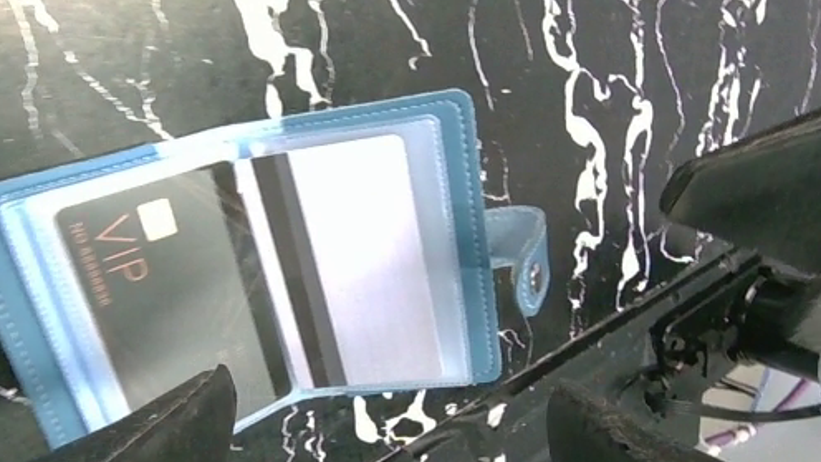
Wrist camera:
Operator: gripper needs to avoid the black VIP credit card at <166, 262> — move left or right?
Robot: Right.
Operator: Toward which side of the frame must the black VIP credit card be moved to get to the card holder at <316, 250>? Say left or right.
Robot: Right.
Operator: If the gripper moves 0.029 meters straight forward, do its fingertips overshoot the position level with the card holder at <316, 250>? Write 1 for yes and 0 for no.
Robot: 0
